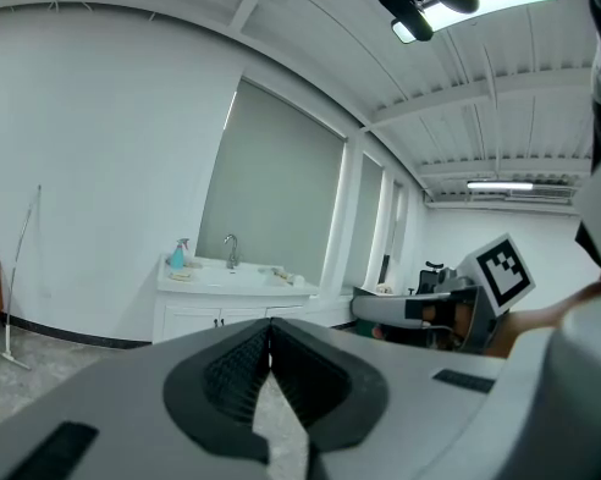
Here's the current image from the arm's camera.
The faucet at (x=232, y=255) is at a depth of 1.29 metres.
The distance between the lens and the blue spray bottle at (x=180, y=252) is 0.98 metres.
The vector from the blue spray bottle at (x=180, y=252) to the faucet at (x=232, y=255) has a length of 0.39 metres.
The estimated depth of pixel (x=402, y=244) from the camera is 3.42 metres.
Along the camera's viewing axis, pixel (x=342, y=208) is 2.25 metres out.
